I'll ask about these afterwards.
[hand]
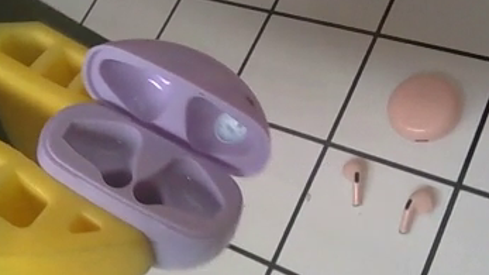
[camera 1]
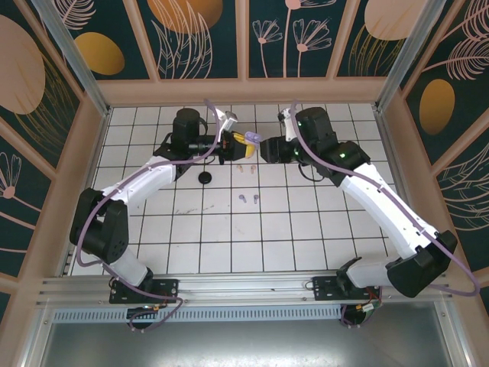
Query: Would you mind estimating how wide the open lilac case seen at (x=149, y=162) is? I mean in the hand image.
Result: 4.2 cm
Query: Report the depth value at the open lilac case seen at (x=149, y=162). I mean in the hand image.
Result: 12.6 cm
